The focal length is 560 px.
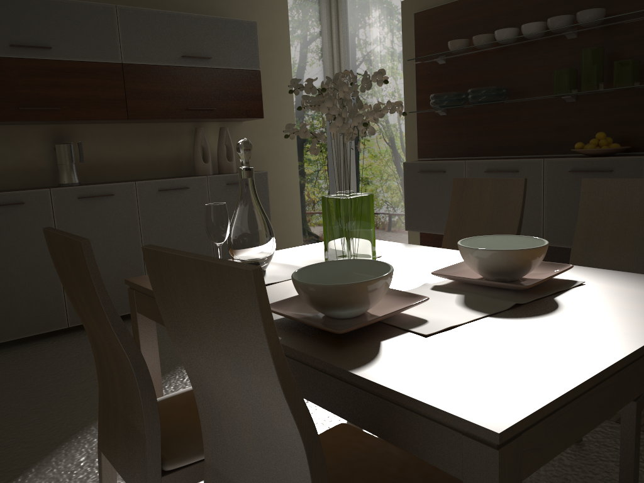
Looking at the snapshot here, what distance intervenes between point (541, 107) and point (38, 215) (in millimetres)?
3512

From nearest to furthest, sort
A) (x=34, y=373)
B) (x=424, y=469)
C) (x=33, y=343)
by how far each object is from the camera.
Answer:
(x=424, y=469) → (x=34, y=373) → (x=33, y=343)

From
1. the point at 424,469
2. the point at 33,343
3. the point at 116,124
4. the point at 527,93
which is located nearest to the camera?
the point at 424,469

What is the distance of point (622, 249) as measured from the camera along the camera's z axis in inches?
75.0

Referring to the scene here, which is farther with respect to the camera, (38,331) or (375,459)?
(38,331)

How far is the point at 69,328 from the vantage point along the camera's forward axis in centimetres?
402

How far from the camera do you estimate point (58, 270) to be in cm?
143

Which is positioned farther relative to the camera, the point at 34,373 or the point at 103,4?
the point at 103,4

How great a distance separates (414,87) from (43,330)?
3.48 metres

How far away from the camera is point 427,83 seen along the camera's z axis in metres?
4.66

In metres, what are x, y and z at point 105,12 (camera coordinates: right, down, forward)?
(-1.49, -1.58, 3.84)

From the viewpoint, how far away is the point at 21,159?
3.91 meters

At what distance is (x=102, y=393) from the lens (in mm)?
1521

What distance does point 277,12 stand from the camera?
510 cm

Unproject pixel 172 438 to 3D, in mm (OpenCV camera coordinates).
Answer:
(-375, 495, 1400)

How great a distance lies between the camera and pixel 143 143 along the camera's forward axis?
174 inches

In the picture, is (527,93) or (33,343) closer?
(33,343)

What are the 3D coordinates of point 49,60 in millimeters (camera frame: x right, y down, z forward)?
(-1784, -1183, 3649)

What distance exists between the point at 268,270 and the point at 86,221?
8.36 feet

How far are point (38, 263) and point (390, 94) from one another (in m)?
3.32

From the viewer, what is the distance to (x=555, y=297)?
1.35 metres

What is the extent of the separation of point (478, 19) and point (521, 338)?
147 inches

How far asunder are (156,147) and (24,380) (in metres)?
2.11
